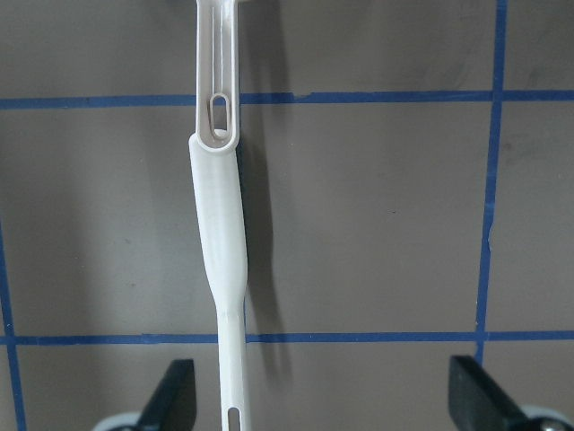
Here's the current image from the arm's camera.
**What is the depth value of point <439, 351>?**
Approximately 428 mm.

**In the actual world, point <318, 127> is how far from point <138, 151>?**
About 173 mm.

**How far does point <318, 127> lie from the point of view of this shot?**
391 mm or so.

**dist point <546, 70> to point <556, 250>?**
It's about 173 mm.

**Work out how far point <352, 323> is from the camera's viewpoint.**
About 424 mm.

